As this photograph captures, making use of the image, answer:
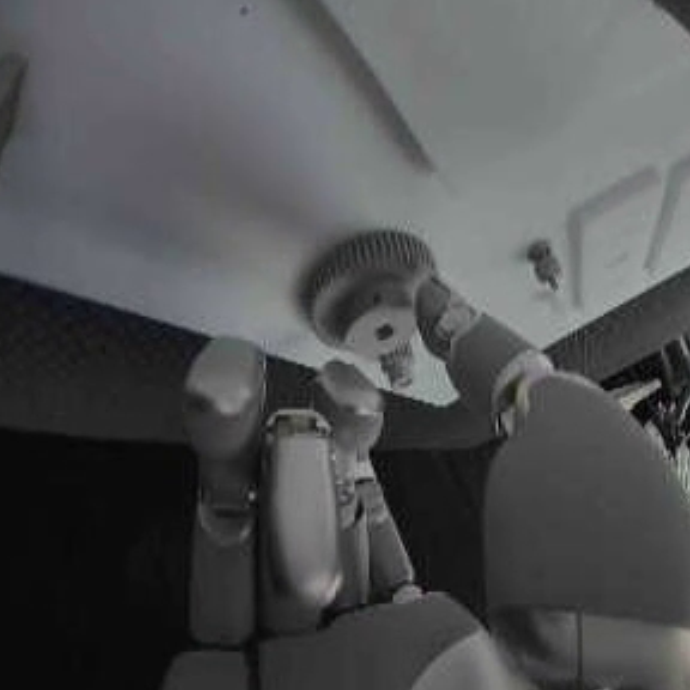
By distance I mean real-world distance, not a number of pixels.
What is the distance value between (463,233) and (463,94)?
0.220ft

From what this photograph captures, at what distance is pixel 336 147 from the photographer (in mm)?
94

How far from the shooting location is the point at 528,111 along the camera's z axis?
0.076m

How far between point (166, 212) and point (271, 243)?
0.125ft

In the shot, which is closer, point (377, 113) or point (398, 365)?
point (377, 113)

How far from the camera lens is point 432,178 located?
0.355ft

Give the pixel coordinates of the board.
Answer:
(190, 32)

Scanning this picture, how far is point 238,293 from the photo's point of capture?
13.4cm

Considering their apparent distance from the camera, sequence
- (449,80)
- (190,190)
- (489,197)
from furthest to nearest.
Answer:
(489,197) → (190,190) → (449,80)

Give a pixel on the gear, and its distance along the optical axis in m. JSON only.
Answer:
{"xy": [367, 279], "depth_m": 0.128}

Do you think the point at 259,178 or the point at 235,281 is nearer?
the point at 259,178

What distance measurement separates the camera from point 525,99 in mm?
73

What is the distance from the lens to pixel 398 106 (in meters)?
0.073

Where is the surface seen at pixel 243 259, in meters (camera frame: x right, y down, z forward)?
(-0.039, -0.026, 0.120)

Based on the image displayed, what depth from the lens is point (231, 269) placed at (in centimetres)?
12.2

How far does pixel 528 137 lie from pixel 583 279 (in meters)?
0.127

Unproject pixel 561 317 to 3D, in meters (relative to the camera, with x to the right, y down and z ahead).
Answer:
(0.175, -0.024, 0.225)

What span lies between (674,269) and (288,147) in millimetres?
309

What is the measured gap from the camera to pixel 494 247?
14.4cm
